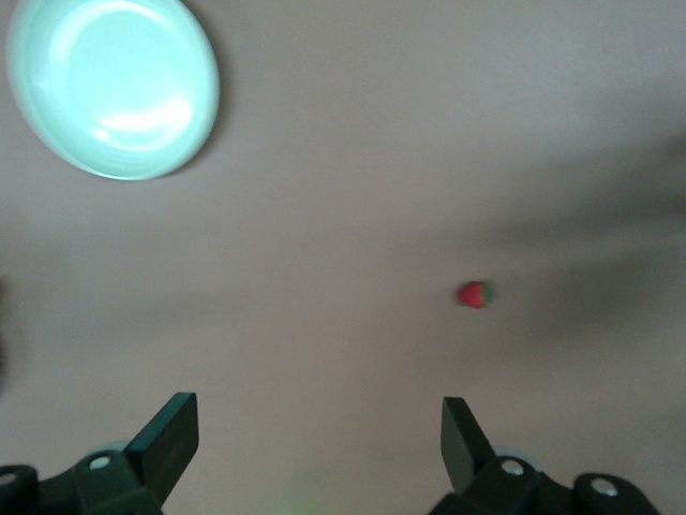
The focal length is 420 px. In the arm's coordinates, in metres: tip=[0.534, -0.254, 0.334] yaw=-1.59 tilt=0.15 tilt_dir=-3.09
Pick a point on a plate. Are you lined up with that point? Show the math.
Plate: pixel (115, 77)
Spot straight below the gripper: (334, 247)
Gap right in the image ≈ -0.226 m
Gap up in the image ≈ 0.189 m
Image right, in the arm's axes = (cos(yaw), sin(yaw)) = (cos(-1.59), sin(-1.59)) = (-0.019, -1.000)
Image up, in the arm's axes = (-sin(yaw), cos(yaw)) = (1.000, -0.019)
Move = gap right × image right + gap up × image up = -0.226 × (-0.019, -1.000) + 0.189 × (1.000, -0.019) = (0.193, 0.222) m
Target = tip + move = (0.534, -0.254) + (0.193, 0.222) = (0.727, -0.032) m
Distance to move = √(0.193² + 0.222²) = 0.294 m
Lined up (within 0.02 m)? 0.294 ≥ 0.02, so no
